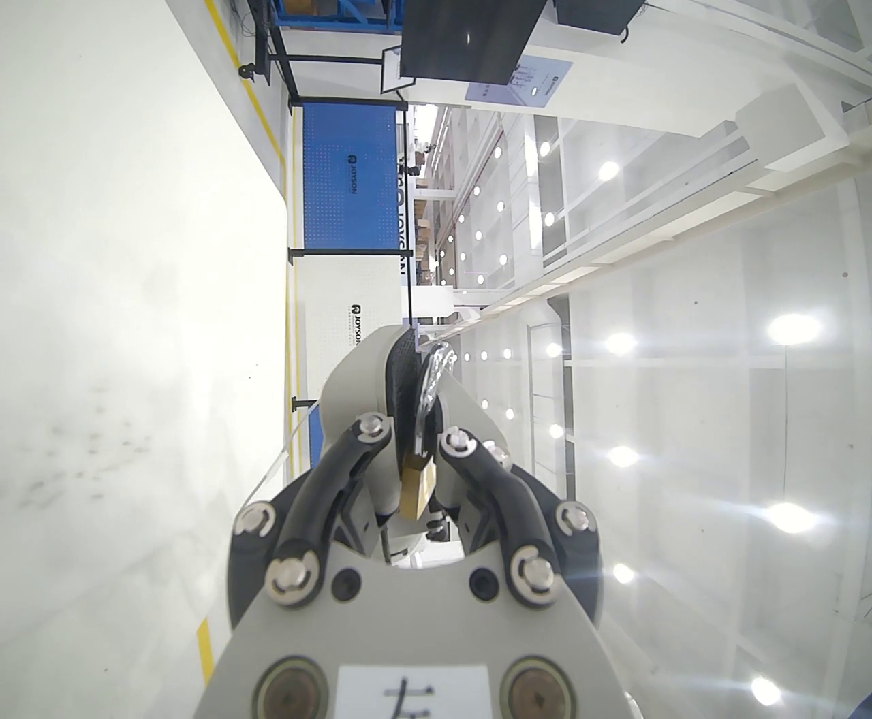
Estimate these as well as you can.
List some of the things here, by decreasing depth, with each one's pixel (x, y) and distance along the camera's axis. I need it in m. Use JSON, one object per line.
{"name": "ceiling light", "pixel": [618, 344], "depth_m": 4.686}
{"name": "ceiling light", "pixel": [623, 457], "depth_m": 4.540}
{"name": "ceiling light", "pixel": [623, 574], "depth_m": 4.400}
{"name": "ceiling light", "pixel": [609, 170], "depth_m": 4.245}
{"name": "white partition panel", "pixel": [344, 299], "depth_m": 2.993}
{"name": "blue perforated panel", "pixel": [350, 159], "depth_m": 2.943}
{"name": "blue and white poster", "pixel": [535, 80], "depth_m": 2.765}

